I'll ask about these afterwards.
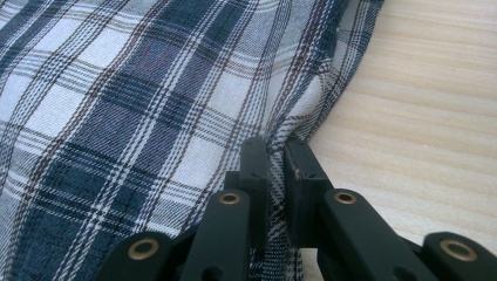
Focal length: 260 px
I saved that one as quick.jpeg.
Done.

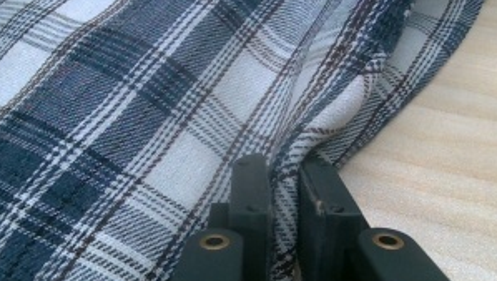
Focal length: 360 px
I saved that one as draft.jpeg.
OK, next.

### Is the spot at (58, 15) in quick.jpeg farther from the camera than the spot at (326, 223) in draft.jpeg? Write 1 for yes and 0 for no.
1

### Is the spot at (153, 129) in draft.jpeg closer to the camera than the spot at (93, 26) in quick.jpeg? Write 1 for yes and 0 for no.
1

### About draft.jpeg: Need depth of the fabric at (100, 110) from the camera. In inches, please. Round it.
4 inches

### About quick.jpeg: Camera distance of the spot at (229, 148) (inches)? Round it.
4 inches

